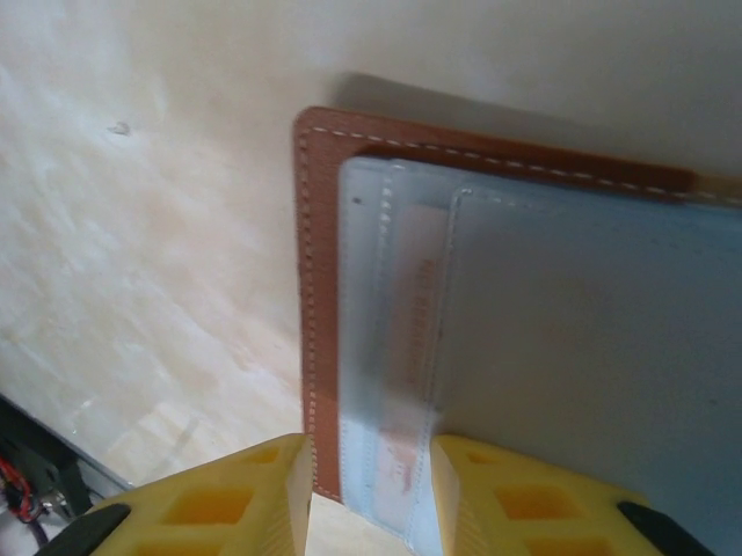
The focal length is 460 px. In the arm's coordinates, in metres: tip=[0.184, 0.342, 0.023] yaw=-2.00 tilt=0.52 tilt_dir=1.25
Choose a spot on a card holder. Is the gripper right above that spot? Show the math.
Card holder: at (557, 349)
Where the gripper would land: (388, 435)
Offset right in the image ≈ 0.028 m
Offset up in the image ≈ 0.034 m
Image right, in the arm's axes = (cos(yaw), sin(yaw)) = (cos(-2.00), sin(-2.00)) = (-0.416, -0.909)
Image up, in the arm's axes = (-sin(yaw), cos(yaw)) = (0.909, -0.416)
Move = offset right * image right + offset up * image up = 0.028 * (-0.416, -0.909) + 0.034 * (0.909, -0.416) = (0.019, -0.040) m
Goal = tip + move = (0.184, 0.342) + (0.019, -0.040) = (0.203, 0.302) m
Length of the move = sqrt(0.019^2 + (-0.040)^2) = 0.044 m
Lined up (within 0.02 m)? 0.044 >= 0.02, so no
